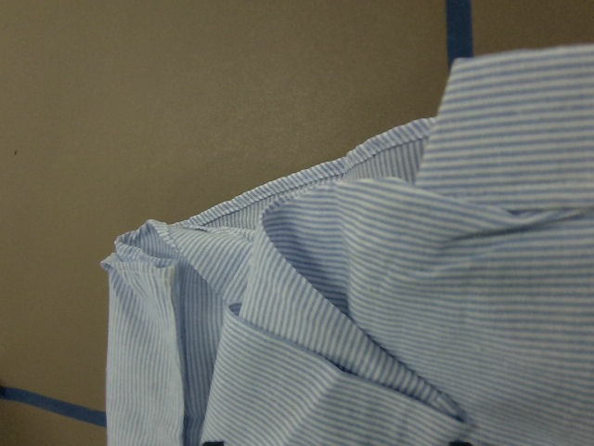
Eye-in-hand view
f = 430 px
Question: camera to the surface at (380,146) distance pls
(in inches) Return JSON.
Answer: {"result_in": 6.9}

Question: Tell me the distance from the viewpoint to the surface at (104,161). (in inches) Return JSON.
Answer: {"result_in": 11.0}

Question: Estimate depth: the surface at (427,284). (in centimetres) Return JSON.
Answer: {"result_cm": 12.7}

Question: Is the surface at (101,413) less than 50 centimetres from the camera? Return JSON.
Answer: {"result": true}

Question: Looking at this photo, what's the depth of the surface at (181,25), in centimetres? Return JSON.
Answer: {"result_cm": 25.0}

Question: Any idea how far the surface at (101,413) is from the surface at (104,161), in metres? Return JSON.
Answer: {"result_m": 0.164}

